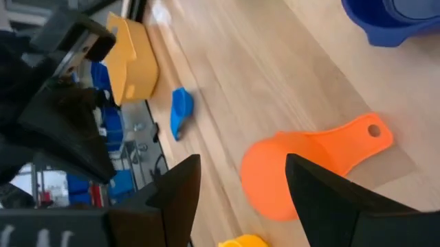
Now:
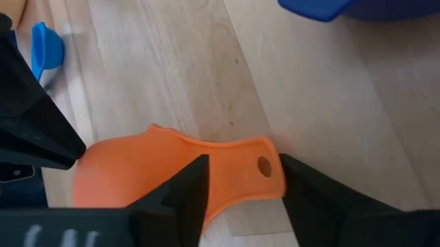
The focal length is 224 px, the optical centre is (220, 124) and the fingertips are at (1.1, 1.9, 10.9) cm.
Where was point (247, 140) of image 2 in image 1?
[357, 119]
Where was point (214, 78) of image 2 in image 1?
[322, 92]
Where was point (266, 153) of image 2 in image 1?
[374, 121]
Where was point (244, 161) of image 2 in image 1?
[357, 132]
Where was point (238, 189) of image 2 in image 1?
[358, 152]
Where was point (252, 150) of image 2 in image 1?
[363, 123]
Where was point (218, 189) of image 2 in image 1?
[342, 157]
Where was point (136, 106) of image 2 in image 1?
[261, 124]
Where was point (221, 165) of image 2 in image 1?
[341, 141]
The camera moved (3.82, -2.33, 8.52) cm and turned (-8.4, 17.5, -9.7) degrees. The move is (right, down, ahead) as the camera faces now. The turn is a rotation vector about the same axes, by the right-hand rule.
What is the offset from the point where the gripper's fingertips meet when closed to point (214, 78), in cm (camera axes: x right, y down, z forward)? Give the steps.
Same point in image 1: (322, 92)
Lens distortion: small
Corrected for the turn = (322, 92) rotated by (8.4, -17.5, 9.7) degrees = (255, 73)
Shift in x = 255 − 214 = 41 px
Pixels from centre = 255 − 220 = 35 px
Depth = (focal length × move right − pixels from centre × move ahead) / shift = (224 × 3.82 − 35 × 8.52) / 41 = (855.68 − 298.2) / 41 = 557.48 / 41 = 13.6 cm
Right of the camera = (x − centre x) × depth / focal length = (214 − 220) × 13.6 / 224 = -0.4 cm
Down from the camera = (y − centre y) × depth / focal length = (78 − 124) × 13.6 / 224 = -2.8 cm
From the fingertips = (right, down, depth) − fingertips = (-0.4, -2.8, 13.6) − (1.1, 1.9, 10.9) = (-1.5, -4.7, 2.7) cm
Between the fingers? no
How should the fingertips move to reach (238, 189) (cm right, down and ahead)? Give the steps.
Same point in image 1: (358, 152)
Lens distortion: small
Corrected for the turn = (358, 152) rotated by (8.4, -17.5, 9.7) degrees = (273, 132)
Shift in y = 132 − 189 = -57 px
Pixels from centre = 132 − 124 = 8 px
Depth = (focal length × move down − pixels from centre × move ahead) / shift = (224 × (-2.33) − 8 × 8.52) / (-57) = (-521.92 − 68.16) / (-57) = -590.08 / (-57) = 10.4 cm
Right of the camera = (x − centre x) × depth / focal length = (238 − 220) × 10.4 / 224 = 0.8 cm
Down from the camera = (y − centre y) × depth / focal length = (189 − 124) × 10.4 / 224 = 3.0 cm
From the fingertips = (right, down, depth) − fingertips = (0.8, 3.0, 10.4) − (1.1, 1.9, 10.9) = (-0.3, 1.1, -0.5) cm
Between the fingers? yes
